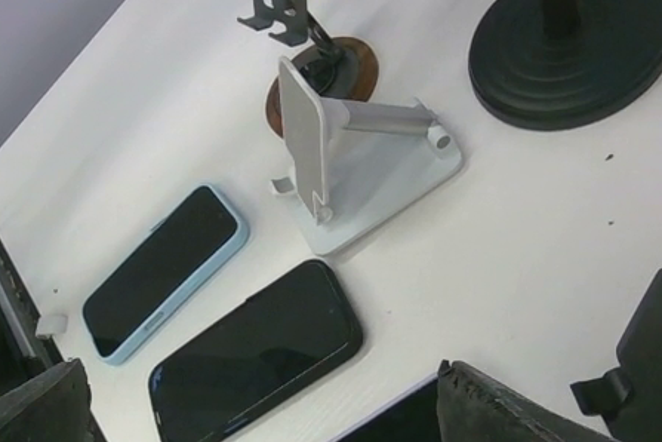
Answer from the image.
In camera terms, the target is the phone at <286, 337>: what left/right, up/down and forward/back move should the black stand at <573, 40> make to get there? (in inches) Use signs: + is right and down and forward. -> [-6.5, 6.8, 1.2]
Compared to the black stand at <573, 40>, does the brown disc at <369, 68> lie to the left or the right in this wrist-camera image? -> left
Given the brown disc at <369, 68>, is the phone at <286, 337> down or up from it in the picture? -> down
